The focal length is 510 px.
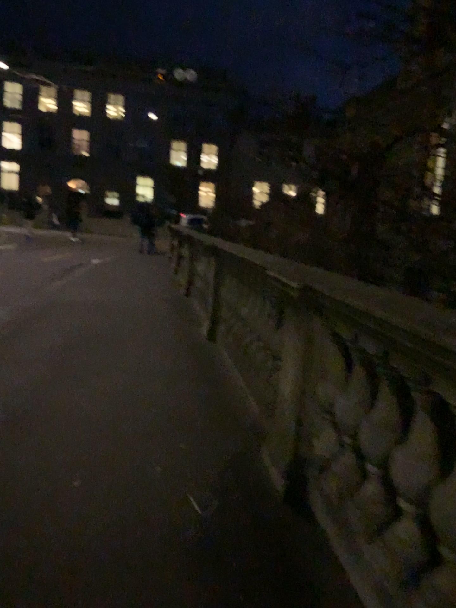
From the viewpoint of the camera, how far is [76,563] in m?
1.94

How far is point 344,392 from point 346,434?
0.19 metres

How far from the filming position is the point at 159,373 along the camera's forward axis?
436cm

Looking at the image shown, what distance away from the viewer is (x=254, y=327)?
4293 mm

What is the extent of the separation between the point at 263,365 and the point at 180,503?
1605mm

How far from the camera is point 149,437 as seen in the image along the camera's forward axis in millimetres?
3084

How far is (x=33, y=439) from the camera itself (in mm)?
2973

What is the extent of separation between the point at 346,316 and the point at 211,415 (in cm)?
161

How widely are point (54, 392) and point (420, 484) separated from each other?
2861 millimetres

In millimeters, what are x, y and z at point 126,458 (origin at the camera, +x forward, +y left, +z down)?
(2795, 555, 883)

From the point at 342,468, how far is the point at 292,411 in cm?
78

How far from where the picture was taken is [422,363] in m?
1.58

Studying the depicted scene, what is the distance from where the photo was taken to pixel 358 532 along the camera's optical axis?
1.96 m

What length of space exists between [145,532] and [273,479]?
76 cm

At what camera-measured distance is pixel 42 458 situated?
9.01 ft

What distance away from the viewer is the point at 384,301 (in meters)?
1.91

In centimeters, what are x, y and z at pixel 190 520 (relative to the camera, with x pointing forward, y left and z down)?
(225, 16, 99)

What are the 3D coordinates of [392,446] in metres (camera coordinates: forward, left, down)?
(1.87, -0.60, 0.55)
